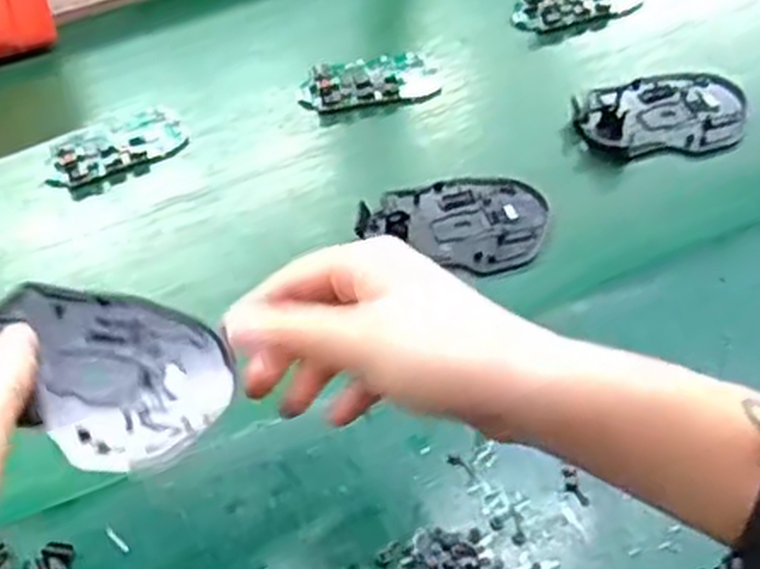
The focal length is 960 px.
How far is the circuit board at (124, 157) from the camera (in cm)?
64.6
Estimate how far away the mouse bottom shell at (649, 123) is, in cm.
63.1
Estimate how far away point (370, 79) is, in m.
0.663
